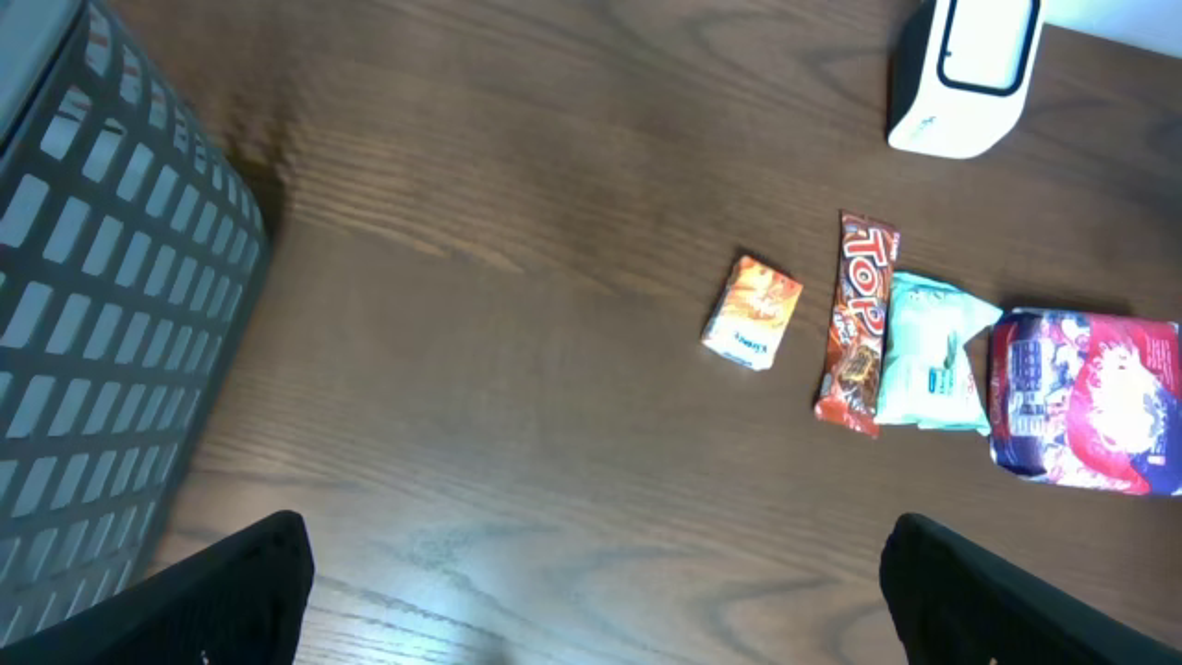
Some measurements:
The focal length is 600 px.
Taking its longest dimension, the orange packet seen at <748, 322> measures about 0.076 m.
The span of the orange packet seen at <748, 322> from edge to edge is 0.054 m.
The camera sees the orange packet seen at <748, 322> at a depth of 0.456 m.
